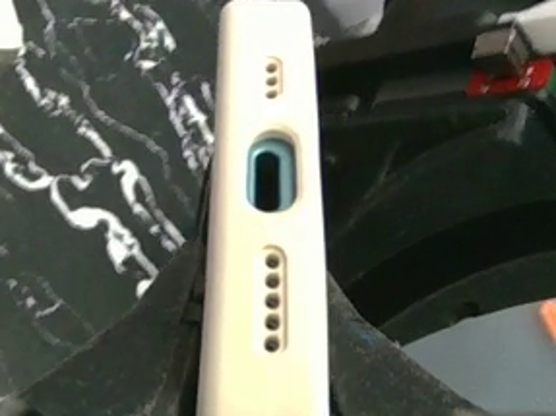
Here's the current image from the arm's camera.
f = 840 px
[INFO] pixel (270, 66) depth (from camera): 102 millimeters.
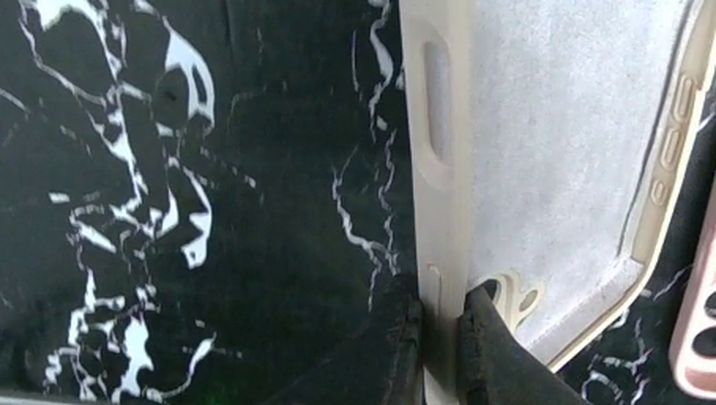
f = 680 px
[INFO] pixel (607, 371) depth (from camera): 227 millimeters.
